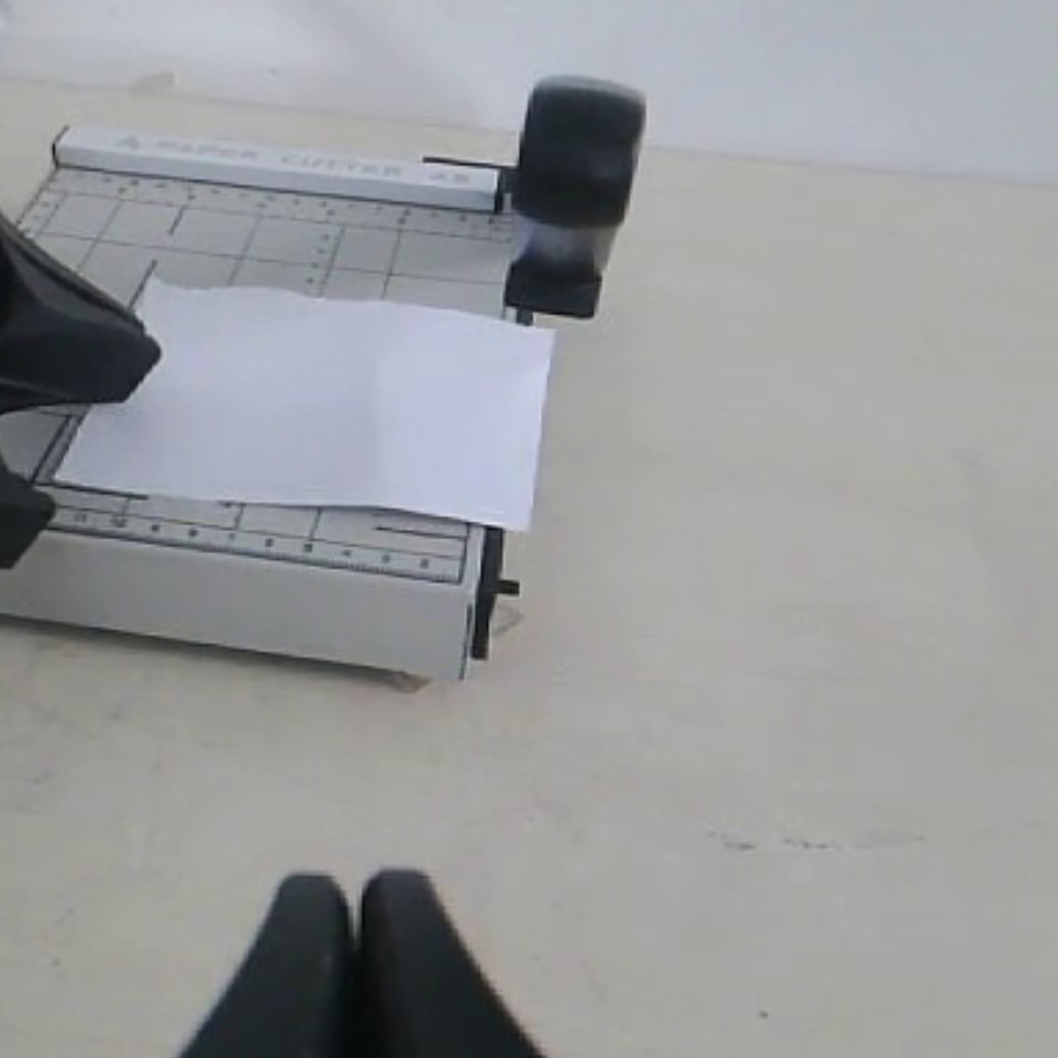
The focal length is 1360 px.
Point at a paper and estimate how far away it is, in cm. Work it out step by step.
Location: (288, 399)
Endpoints: (146, 386), (541, 425)
Apparent span = √((541 − 146)² + (425 − 386)²) = 397 px
Real span ≈ 11.6 cm
Depth = focal length × real span / apparent span = 1360 × 11.6 / 397 = 39.7 cm
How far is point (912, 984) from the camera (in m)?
0.304
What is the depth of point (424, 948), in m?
0.101
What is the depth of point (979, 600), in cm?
39.9
